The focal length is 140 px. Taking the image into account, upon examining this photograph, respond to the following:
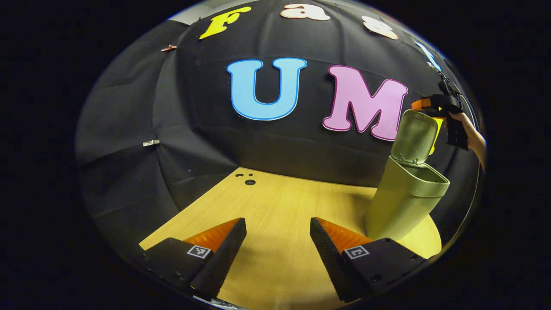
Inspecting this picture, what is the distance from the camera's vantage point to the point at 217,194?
21.79 inches

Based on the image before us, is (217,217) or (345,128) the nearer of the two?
(217,217)

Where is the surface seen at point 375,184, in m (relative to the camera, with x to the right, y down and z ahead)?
(0.516, 0.149, 0.572)

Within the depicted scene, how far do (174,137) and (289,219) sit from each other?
0.750 metres

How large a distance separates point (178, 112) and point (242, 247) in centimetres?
79.5

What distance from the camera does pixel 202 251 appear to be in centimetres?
6.9

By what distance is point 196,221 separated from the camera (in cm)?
37.7

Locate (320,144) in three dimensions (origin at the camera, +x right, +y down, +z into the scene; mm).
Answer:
(189, -68, 567)

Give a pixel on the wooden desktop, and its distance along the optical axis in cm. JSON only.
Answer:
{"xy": [275, 206], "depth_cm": 51.5}

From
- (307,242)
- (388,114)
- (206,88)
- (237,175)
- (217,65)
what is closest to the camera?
(307,242)

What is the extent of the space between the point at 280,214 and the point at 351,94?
0.588 m

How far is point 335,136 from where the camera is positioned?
0.528 m

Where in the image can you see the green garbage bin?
[403, 202]

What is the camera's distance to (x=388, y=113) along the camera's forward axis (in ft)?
1.322

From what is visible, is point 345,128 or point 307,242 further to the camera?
point 345,128

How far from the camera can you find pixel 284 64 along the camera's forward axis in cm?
43.1

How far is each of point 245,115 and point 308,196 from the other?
49.5 cm

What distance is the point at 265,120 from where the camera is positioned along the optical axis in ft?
1.853

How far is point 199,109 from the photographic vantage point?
0.603 metres
